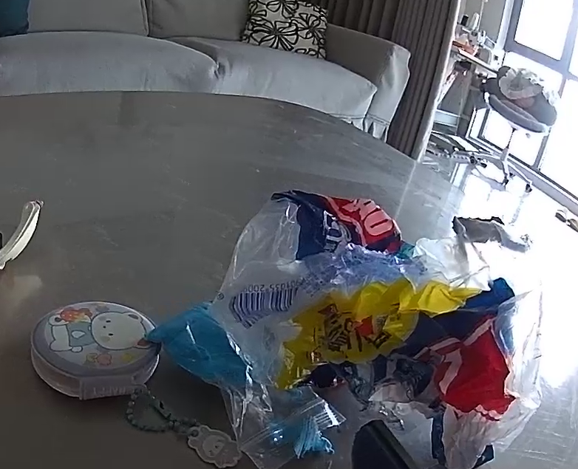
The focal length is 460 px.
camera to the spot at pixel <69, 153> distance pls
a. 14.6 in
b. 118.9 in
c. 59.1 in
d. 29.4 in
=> a
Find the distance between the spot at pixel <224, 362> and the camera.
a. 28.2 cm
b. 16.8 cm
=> b
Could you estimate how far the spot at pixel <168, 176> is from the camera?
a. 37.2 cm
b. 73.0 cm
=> a
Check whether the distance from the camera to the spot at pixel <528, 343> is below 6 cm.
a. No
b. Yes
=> a
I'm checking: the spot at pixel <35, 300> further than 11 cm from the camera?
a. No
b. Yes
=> b
